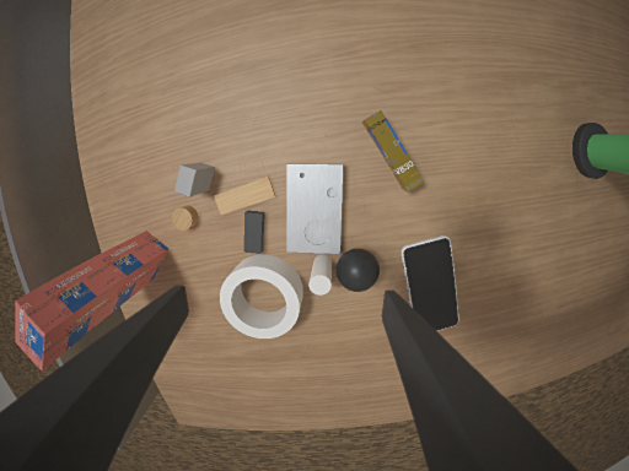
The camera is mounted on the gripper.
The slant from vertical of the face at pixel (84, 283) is 0°.
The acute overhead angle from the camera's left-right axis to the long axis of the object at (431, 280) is 74°.
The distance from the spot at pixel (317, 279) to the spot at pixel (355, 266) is 5.0cm.
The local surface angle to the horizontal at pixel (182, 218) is 0°.
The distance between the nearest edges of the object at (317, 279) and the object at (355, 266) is 0.5cm.
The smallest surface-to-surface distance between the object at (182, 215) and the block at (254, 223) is 7.5cm.
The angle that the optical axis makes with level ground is 74°.
